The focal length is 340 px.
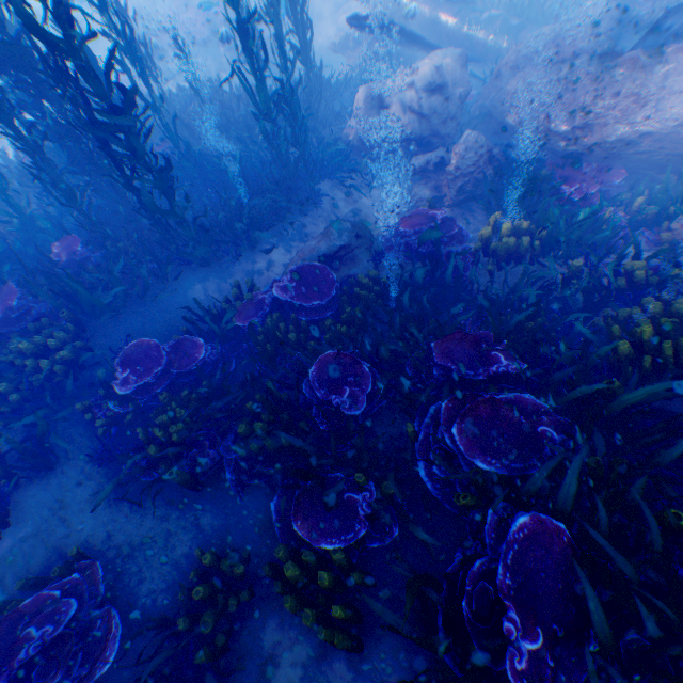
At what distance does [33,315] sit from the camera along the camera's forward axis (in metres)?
6.65

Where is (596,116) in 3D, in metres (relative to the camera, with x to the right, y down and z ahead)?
(5.44, -4.80, 7.30)

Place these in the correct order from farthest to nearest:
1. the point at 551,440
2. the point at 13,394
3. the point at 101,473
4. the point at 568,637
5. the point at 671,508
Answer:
the point at 13,394 → the point at 101,473 → the point at 551,440 → the point at 671,508 → the point at 568,637

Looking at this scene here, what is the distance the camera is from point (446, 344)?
4.55 m

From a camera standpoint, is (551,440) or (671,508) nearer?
(671,508)

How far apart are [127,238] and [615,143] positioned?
36.0 feet

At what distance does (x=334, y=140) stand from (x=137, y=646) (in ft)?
38.3

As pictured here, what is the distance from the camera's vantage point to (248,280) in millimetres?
7457

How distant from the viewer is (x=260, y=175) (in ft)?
27.9

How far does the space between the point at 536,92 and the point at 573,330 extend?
712 centimetres

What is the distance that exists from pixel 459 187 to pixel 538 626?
7.90 metres

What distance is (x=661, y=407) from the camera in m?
3.72

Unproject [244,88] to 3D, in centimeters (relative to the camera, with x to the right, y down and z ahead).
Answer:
(-206, -540, 728)

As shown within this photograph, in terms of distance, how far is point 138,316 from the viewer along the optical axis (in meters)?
7.56

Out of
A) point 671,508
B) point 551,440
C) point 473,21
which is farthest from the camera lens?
point 473,21

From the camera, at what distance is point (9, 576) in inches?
187

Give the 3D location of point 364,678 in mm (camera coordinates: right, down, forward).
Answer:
(223, 3272, 3318)

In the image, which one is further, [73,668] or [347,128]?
[347,128]

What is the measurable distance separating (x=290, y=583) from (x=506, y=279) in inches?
230

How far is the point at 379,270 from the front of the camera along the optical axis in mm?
7699

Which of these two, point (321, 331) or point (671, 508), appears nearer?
point (671, 508)

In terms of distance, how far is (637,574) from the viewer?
2.46 metres

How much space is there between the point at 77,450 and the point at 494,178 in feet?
32.6
